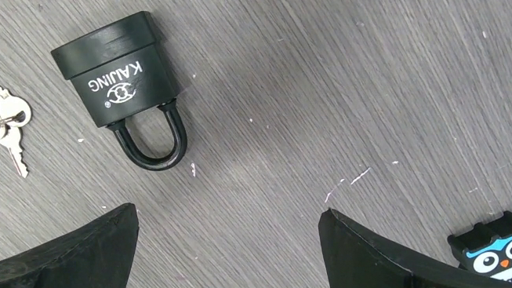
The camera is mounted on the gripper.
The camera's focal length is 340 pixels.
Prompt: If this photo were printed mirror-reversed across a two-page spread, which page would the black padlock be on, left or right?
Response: Right.

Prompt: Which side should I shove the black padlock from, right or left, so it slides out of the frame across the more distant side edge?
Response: Left.

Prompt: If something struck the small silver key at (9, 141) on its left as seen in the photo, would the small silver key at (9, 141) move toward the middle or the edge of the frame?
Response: The middle.

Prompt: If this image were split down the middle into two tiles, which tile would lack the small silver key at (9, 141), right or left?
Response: Right.

